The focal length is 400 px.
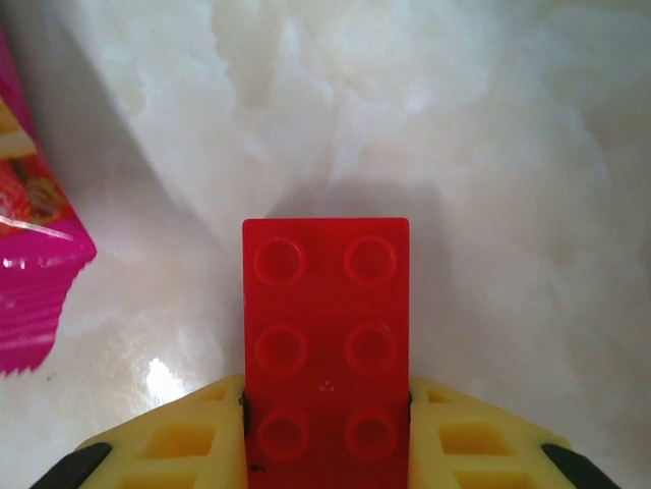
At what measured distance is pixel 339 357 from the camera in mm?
73

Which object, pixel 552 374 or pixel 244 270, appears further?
pixel 552 374

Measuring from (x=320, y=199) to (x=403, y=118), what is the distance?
26mm

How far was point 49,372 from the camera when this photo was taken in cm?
9.8

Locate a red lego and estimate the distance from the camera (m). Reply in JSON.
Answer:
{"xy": [326, 305], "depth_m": 0.073}

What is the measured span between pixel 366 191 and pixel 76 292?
74mm

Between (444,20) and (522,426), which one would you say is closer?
(522,426)

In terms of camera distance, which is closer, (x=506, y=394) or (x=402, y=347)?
(x=402, y=347)

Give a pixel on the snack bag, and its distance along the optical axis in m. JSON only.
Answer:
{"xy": [30, 264], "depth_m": 0.073}

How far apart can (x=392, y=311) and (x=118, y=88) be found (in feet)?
0.27

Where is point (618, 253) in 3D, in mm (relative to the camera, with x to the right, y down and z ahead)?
(69, 1, 92)

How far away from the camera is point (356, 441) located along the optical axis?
0.242 feet

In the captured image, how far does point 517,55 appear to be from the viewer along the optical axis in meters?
0.09

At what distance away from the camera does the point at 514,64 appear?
9.1 centimetres

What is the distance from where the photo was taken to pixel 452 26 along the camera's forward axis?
0.09m

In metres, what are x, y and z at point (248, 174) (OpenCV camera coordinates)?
(-0.018, -0.017, 0.094)

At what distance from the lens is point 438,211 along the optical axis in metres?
0.09

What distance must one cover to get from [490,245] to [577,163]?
0.089 feet

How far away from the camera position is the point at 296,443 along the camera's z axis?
0.07 meters
